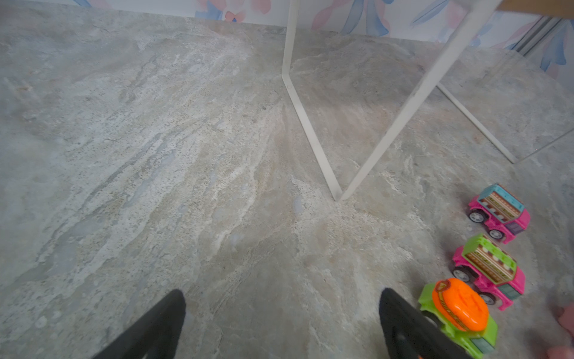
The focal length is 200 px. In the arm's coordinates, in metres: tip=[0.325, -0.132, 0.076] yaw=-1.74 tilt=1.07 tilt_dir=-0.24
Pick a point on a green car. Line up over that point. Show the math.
Green car: pixel (459, 310)
Where the gripper would land: (268, 312)
Gap right in the picture ≈ 0.127 m
Gap up in the picture ≈ -0.002 m
Picture right, in the arm's axes = (cos(yaw), sin(yaw)) = (cos(-1.74), sin(-1.74)) = (-0.168, -0.986)
Picture up, in the arm's axes = (-sin(yaw), cos(yaw)) = (0.986, -0.168)
Move = gap right · picture right + gap up · picture up = 0.127 · (-0.168, -0.986) + (-0.002) · (0.986, -0.168) = (-0.023, -0.125) m
Goal = tip + move = (0.325, -0.132) + (-0.023, -0.125) = (0.302, -0.257) m
Length of the move = √((-0.023)² + (-0.125)²) = 0.127 m
Already lined up (within 0.02 m)? 0.127 ≥ 0.02, so no
